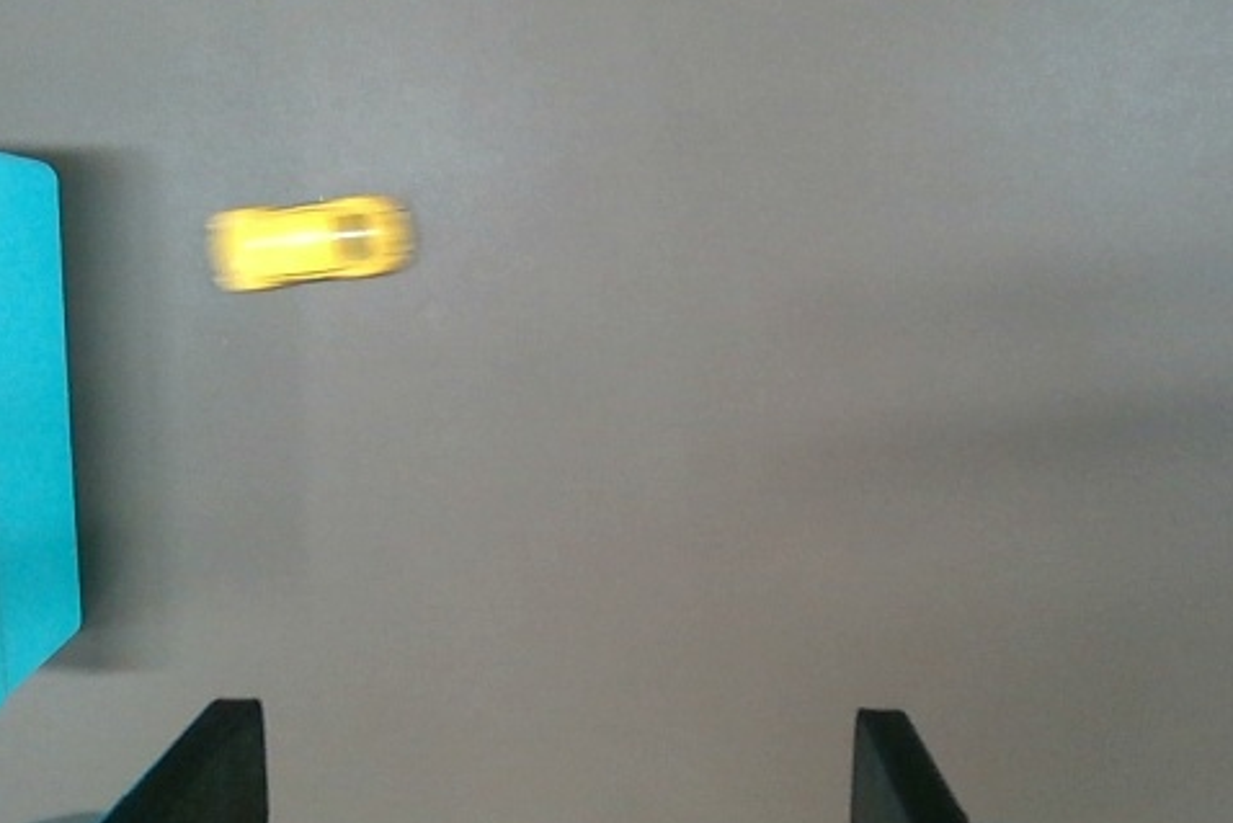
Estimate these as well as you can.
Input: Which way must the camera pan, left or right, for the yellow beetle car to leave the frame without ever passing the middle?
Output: right
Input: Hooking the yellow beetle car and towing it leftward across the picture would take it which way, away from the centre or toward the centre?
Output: away from the centre
